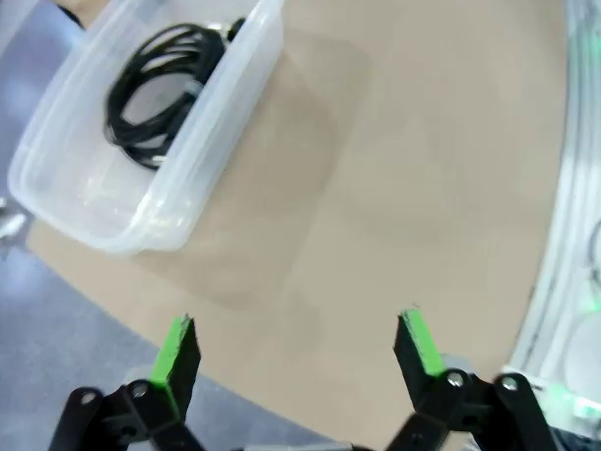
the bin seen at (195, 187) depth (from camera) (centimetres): 32.7
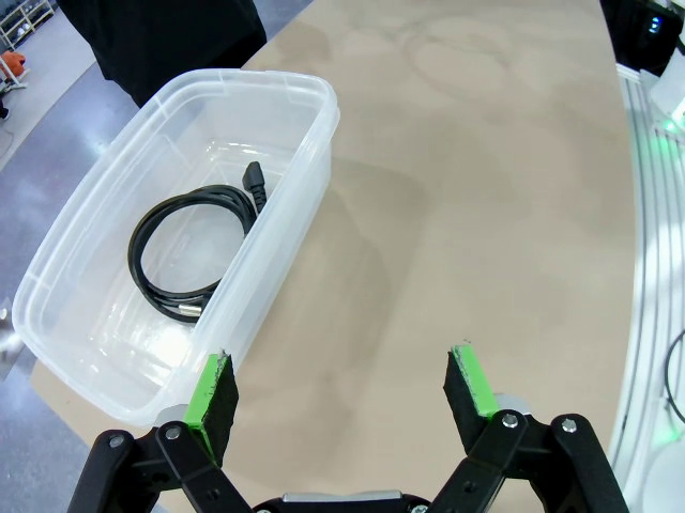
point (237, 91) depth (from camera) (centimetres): 37.5
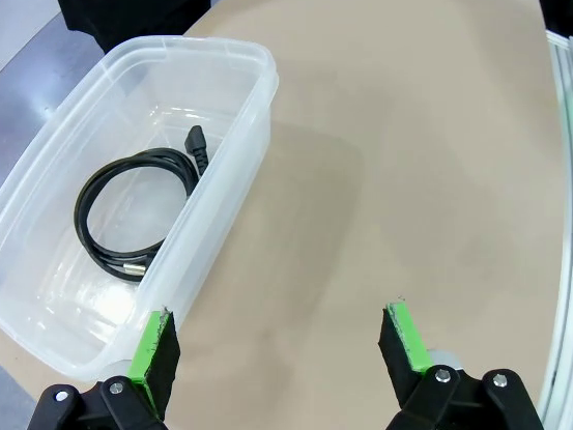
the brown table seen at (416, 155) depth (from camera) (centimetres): 40.1
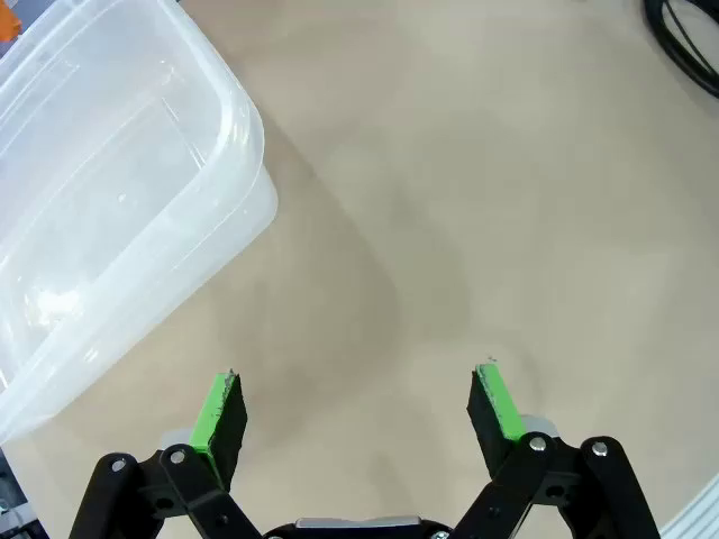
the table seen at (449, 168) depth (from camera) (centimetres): 24.6
